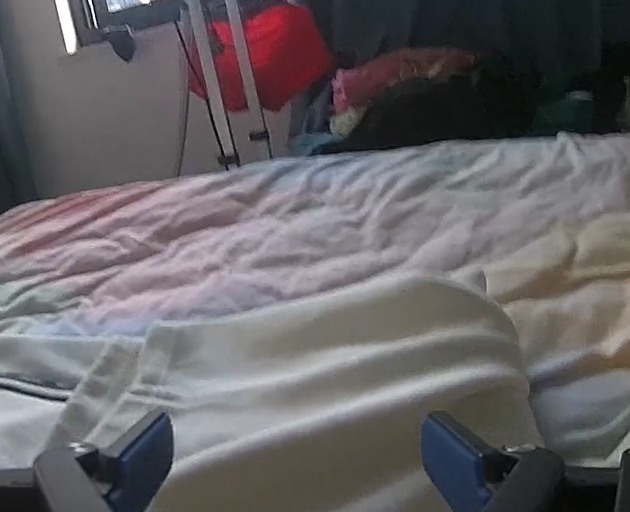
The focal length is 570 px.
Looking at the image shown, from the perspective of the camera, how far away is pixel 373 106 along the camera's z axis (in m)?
1.32

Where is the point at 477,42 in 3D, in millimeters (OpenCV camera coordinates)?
(453, -602, 1463)

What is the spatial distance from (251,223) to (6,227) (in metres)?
0.37

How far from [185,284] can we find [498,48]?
1298mm

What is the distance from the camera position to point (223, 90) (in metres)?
1.29

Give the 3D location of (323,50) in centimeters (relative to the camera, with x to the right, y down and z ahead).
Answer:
(2.2, -51.2, 134.8)

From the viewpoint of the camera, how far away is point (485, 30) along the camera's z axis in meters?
1.45

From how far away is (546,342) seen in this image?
0.36 metres

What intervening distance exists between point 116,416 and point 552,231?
0.41 metres

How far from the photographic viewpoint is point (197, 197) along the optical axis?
69.2 centimetres

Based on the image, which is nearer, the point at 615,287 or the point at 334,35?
the point at 615,287

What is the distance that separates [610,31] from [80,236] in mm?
1527

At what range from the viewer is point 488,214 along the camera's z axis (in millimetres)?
546

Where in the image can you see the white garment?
[289, 394]

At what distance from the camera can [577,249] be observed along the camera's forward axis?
462 millimetres

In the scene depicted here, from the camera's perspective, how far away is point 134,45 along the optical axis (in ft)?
5.68

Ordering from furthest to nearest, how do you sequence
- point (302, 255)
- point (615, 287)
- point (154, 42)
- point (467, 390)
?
point (154, 42) → point (302, 255) → point (615, 287) → point (467, 390)

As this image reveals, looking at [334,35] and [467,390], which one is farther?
[334,35]
